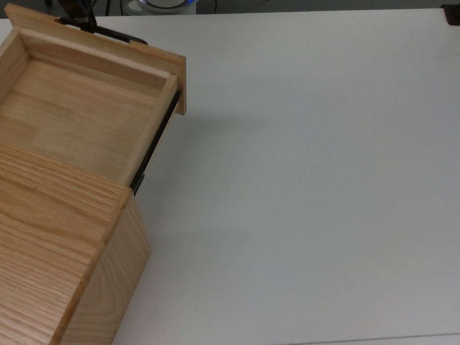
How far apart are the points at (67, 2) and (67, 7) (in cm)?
1.5
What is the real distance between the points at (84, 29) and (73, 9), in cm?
6.3
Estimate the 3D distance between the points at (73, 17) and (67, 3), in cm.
4.2
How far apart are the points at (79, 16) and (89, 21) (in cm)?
3.5
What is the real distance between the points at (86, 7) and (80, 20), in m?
0.025
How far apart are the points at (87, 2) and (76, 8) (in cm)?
6.9
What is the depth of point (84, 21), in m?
0.691
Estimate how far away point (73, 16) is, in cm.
66.4
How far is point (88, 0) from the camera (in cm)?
69.3
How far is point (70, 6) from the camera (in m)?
0.636
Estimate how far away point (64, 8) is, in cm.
63.4
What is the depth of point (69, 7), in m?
0.635
